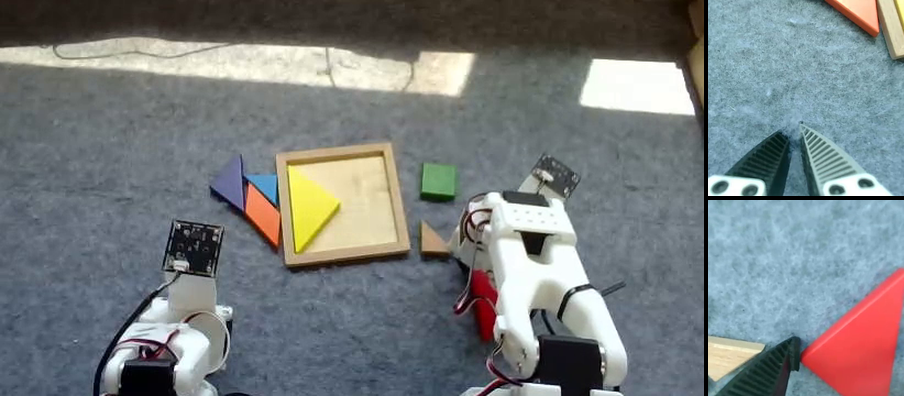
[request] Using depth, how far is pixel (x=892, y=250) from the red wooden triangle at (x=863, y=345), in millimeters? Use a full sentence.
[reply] The red wooden triangle at (x=863, y=345) lies at a distance from pixel (x=892, y=250) of about 46 millimeters.
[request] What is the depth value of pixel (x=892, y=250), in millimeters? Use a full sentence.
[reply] The distance between the lens and pixel (x=892, y=250) is 96 millimeters.
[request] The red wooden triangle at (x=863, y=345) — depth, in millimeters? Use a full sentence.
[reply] From the look of it, the red wooden triangle at (x=863, y=345) is 103 millimeters from the camera.
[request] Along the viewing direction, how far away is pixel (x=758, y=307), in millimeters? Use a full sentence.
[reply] Seen from the camera, pixel (x=758, y=307) lies at a depth of 111 millimeters.
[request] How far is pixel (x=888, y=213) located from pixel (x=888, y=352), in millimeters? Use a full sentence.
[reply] The vector from pixel (x=888, y=213) to pixel (x=888, y=352) has a length of 64 millimeters.
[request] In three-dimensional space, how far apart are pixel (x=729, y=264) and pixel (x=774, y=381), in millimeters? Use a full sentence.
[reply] The direct distance between pixel (x=729, y=264) and pixel (x=774, y=381) works out to 59 millimeters.
